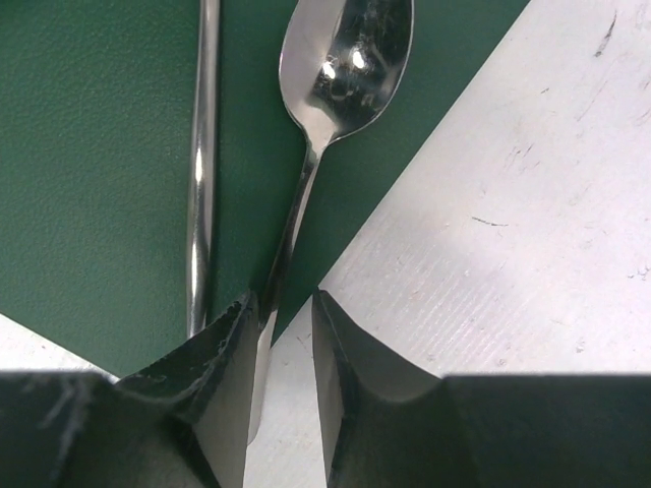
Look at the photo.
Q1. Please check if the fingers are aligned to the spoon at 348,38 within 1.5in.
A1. nope

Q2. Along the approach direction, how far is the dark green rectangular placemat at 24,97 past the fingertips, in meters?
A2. 0.039m

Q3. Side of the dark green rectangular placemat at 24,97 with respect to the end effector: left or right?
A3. left

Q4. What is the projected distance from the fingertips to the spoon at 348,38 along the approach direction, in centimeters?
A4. 4.5cm

